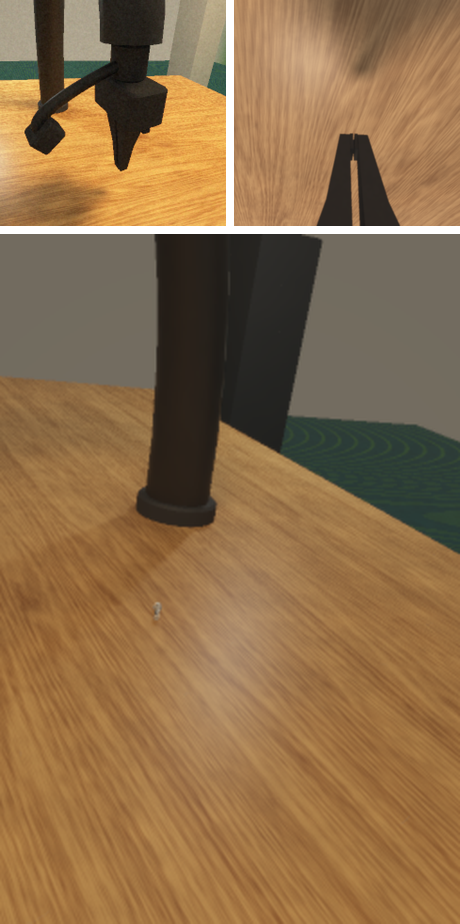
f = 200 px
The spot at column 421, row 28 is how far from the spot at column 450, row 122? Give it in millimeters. ~108 millimetres
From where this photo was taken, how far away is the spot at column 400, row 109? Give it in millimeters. ~191 millimetres
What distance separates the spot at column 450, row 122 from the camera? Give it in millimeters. ~206 millimetres
